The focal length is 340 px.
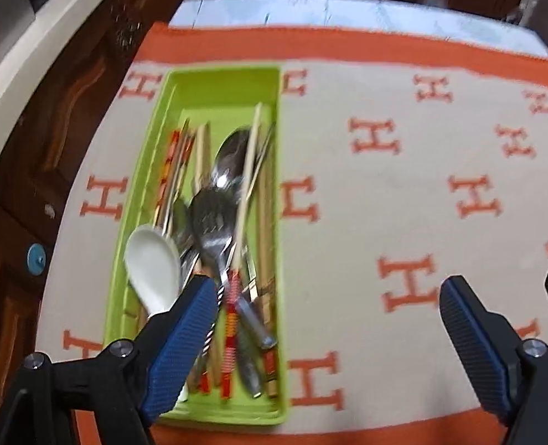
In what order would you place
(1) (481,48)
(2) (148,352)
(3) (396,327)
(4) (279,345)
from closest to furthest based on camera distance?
1. (2) (148,352)
2. (4) (279,345)
3. (3) (396,327)
4. (1) (481,48)

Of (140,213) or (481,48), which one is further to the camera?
(481,48)

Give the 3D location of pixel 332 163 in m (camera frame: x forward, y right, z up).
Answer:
(0.303, 0.053, 0.053)

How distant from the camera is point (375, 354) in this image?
22.5 centimetres

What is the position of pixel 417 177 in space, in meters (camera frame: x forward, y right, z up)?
(0.292, 0.131, 0.040)

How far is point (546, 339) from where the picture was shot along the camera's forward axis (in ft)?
0.69

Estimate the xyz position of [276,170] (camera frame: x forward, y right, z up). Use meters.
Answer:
(0.247, 0.002, 0.038)

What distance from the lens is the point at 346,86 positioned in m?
0.35

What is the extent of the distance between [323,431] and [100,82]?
56.2 cm

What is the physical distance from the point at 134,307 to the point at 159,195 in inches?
4.02

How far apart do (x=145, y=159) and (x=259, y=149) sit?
0.10 metres

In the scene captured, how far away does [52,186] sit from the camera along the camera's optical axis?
386 mm

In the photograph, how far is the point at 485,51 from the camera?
38.9cm

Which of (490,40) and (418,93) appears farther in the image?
(490,40)

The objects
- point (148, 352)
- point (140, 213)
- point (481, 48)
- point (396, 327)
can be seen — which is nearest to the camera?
point (148, 352)

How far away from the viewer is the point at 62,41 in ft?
1.09

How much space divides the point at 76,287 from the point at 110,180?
4.25 inches

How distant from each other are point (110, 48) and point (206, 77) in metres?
0.32

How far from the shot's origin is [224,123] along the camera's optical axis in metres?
0.33

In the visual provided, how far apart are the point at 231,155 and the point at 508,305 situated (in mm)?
267

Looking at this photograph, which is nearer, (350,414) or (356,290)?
(350,414)

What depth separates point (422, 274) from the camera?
9.84 inches

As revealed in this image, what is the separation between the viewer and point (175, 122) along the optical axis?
326mm
